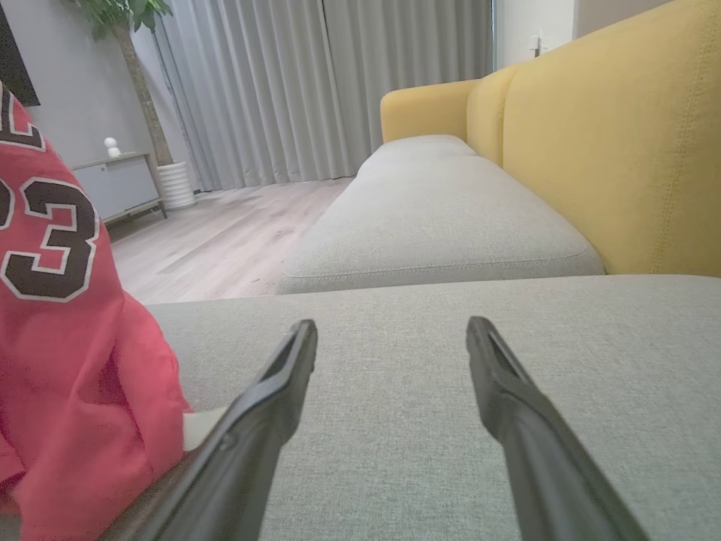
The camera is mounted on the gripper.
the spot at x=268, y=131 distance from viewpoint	366 centimeters
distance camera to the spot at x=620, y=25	64 centimeters
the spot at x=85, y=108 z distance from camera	272 centimeters
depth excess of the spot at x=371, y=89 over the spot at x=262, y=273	182 centimeters
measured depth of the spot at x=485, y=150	173 centimeters
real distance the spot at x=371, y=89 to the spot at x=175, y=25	179 centimeters
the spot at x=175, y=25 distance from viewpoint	343 centimeters
